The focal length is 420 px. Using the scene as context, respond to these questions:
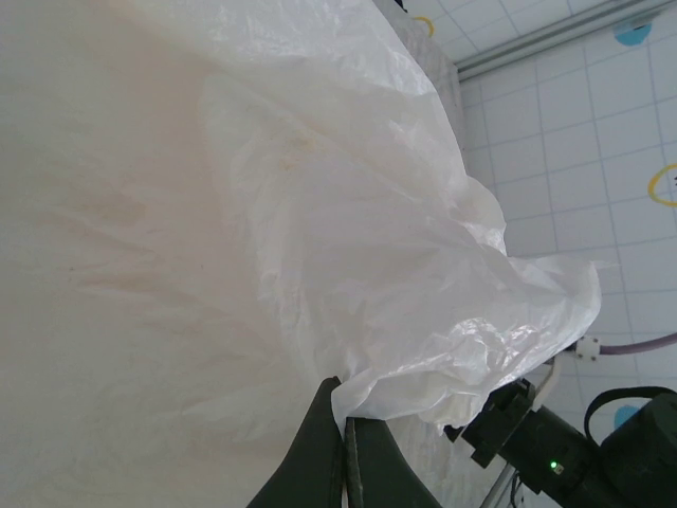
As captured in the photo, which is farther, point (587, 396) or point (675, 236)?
point (587, 396)

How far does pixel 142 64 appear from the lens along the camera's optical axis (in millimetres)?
242

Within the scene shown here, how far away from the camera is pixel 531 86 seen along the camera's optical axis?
736mm

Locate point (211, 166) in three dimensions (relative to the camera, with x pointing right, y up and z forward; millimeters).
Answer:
(-83, 59, 273)

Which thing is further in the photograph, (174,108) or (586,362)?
(586,362)

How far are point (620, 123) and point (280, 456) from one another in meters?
0.71

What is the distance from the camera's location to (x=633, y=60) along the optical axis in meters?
0.65

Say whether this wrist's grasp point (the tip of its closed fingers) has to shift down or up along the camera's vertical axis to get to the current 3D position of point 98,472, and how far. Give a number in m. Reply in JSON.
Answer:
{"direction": "down", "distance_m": 0.070}

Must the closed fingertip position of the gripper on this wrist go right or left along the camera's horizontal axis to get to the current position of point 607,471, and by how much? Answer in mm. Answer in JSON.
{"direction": "right", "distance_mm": 190}

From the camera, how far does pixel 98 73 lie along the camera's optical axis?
0.22m

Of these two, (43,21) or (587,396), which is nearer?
(43,21)

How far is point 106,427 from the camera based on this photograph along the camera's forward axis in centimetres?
20.1

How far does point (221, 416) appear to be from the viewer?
25.6 centimetres

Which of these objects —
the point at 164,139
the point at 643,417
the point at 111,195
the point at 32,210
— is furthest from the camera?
the point at 643,417

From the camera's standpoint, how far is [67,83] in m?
0.21

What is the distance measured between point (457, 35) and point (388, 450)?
77.7cm

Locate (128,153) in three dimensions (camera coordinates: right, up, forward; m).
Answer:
(-0.116, 0.057, 0.228)

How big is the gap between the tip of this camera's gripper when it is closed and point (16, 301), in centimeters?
16.4

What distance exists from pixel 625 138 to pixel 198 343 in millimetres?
723

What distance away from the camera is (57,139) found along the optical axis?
200mm

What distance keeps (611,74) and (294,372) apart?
0.71 metres

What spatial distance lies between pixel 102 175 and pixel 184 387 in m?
0.12

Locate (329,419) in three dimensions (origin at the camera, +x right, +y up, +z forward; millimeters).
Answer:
(-1, -29, 72)

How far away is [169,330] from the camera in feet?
0.77

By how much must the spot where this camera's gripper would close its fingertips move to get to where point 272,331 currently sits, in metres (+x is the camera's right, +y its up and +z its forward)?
(-0.048, -0.022, 0.204)

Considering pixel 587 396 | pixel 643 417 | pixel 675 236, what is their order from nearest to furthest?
pixel 643 417 → pixel 675 236 → pixel 587 396

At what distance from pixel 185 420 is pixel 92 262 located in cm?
10.2
